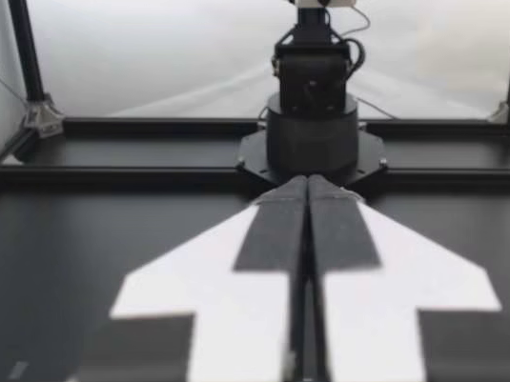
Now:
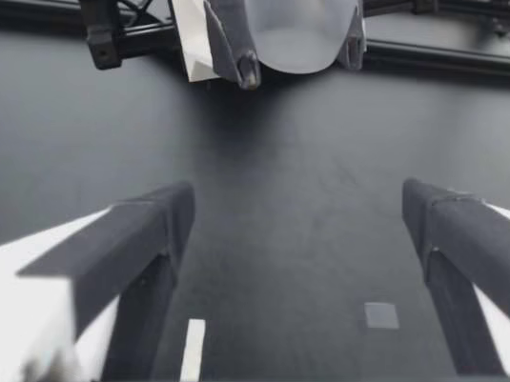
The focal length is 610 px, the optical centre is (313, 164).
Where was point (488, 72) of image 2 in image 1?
out of view
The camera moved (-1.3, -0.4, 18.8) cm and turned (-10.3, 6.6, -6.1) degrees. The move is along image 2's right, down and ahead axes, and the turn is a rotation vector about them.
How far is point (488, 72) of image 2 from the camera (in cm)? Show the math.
In image 1: out of view, so can't triangulate
Estimated depth ≈ 62.7 cm
